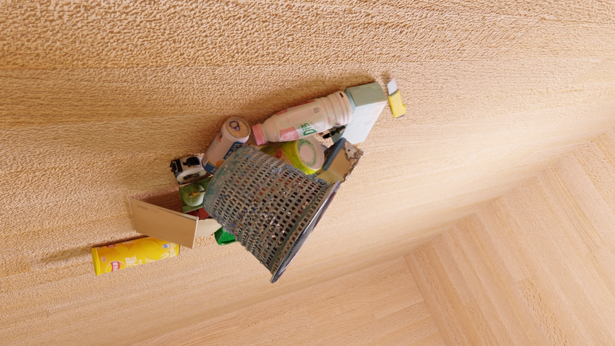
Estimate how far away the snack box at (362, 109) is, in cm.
95.8
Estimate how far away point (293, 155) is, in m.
0.878
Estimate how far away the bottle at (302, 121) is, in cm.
86.8
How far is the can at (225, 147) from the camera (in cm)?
86.1
